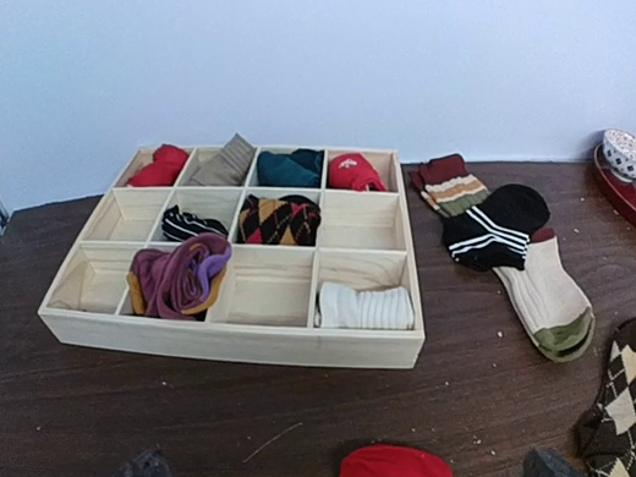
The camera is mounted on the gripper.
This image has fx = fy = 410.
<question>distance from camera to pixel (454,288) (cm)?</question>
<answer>40.0</answer>
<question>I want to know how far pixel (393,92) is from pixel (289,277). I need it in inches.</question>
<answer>11.2</answer>
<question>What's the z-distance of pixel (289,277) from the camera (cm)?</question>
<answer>38.5</answer>
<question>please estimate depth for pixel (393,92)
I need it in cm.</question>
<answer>50.6</answer>
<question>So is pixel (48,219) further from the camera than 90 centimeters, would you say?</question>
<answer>no</answer>
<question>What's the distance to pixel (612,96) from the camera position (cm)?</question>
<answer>54.2</answer>
